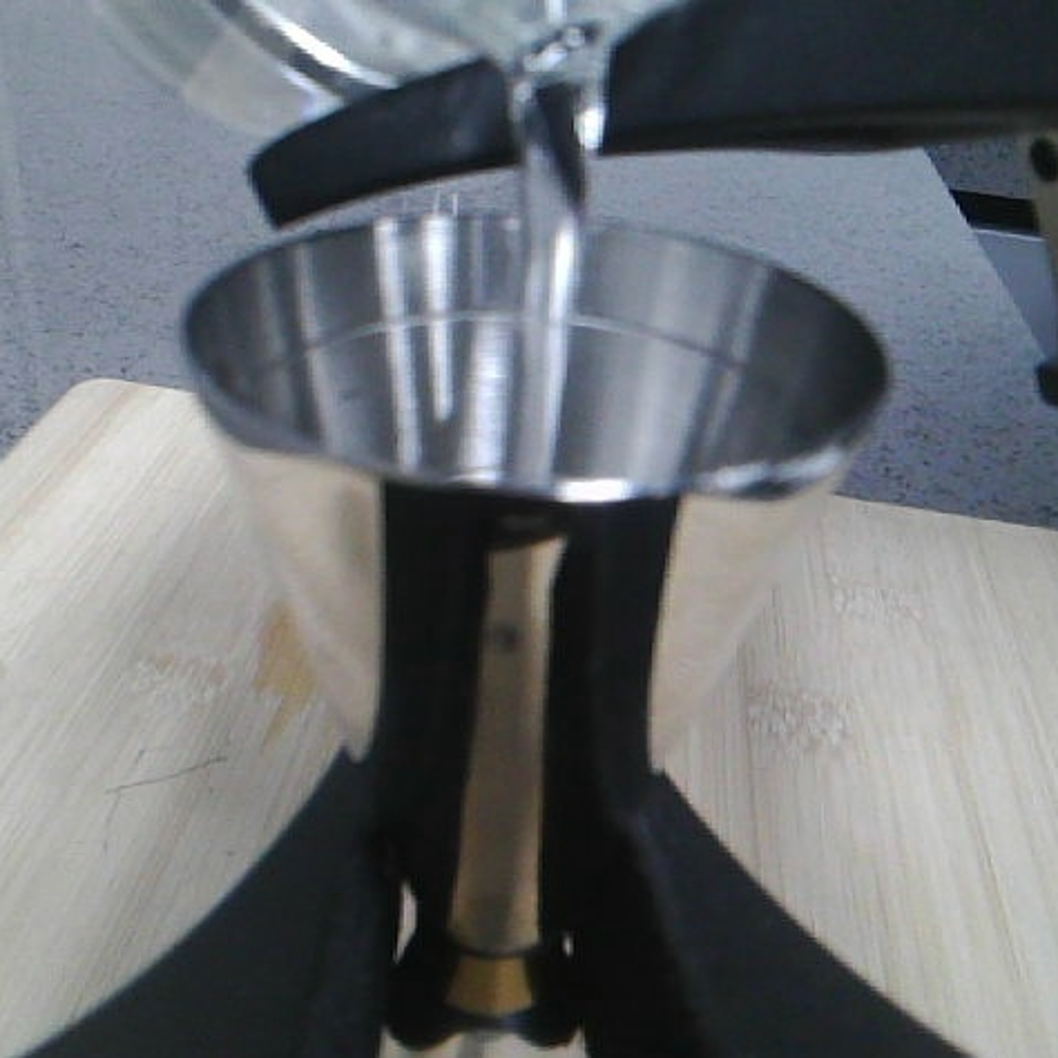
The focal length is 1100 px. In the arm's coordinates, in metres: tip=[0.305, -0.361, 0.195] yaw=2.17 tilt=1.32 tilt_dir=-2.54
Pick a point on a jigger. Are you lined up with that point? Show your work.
Jigger: pixel (527, 525)
Spot straight below the gripper: (492, 804)
Gap right in the image: about -0.001 m
Gap up in the image: about -0.034 m, after correcting for the viewing angle (in raw pixels, the point is above the landing spot)
Image right, in the arm's axes = (cos(yaw), sin(yaw)) = (cos(2.17), sin(2.17)) = (-0.564, 0.826)
Image up, in the arm's axes = (-sin(yaw), cos(yaw)) = (-0.826, -0.564)
Move = gap right * image right + gap up * image up = -0.001 * (-0.564, 0.826) + (-0.034) * (-0.826, -0.564) = (0.029, 0.018) m
Goal = tip + move = (0.305, -0.361) + (0.029, 0.018) = (0.334, -0.343) m
Distance to move = sqrt(0.029^2 + 0.018^2) = 0.034 m
Lined up (within 0.02 m)? 0.034 >= 0.02, so no
